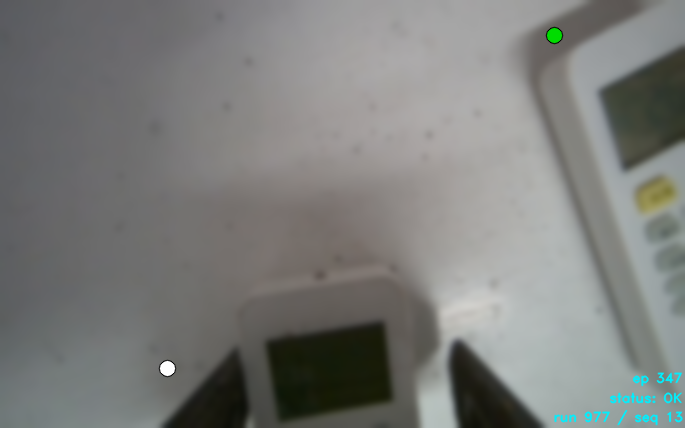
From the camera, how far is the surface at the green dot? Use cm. about 8.8 centimetres
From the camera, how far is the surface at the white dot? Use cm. about 10.1 centimetres
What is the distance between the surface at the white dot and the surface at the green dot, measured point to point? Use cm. about 17.9 centimetres
